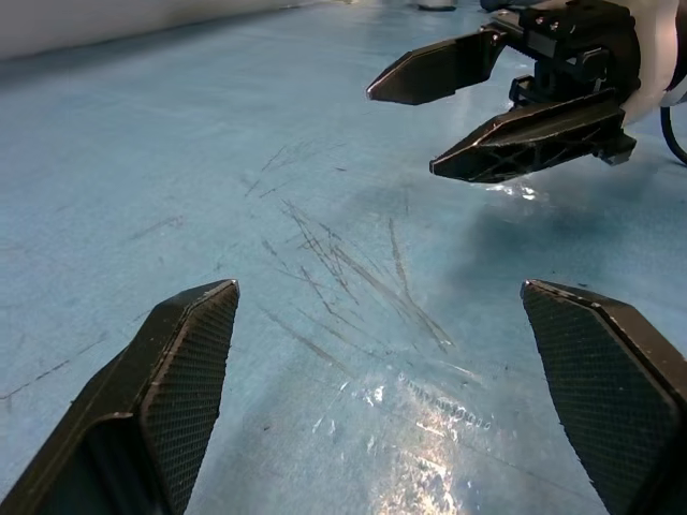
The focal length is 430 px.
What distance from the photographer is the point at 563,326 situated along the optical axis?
0.088 m

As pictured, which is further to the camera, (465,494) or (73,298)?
(73,298)

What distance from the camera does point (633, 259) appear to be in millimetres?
198

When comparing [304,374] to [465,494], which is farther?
[304,374]

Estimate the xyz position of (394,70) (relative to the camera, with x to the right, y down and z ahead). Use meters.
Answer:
(0.026, -0.097, 0.212)

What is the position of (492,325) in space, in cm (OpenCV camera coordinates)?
(5.9, 2.6, 16.6)

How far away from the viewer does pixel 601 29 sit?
172 millimetres

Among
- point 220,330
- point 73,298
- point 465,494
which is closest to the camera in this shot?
point 220,330

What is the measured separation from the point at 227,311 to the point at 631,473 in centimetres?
8.2

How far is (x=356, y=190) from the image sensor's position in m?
0.251

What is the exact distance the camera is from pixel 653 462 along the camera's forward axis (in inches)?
2.46

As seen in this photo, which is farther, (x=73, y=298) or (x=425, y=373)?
(x=73, y=298)

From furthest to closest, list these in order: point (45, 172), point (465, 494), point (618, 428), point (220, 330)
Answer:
point (45, 172) → point (465, 494) → point (220, 330) → point (618, 428)

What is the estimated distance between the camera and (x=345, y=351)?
0.514 feet

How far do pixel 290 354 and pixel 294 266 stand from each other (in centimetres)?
5.1

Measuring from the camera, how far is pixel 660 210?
9.11 inches

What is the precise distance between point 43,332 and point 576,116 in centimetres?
23.1

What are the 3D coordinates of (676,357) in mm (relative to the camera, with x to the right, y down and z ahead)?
(53, 16, 66)

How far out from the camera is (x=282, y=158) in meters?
0.286

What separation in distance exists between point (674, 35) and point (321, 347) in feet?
0.638

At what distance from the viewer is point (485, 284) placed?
18.5 cm

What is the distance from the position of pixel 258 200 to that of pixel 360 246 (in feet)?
0.238

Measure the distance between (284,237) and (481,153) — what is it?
10.2 centimetres
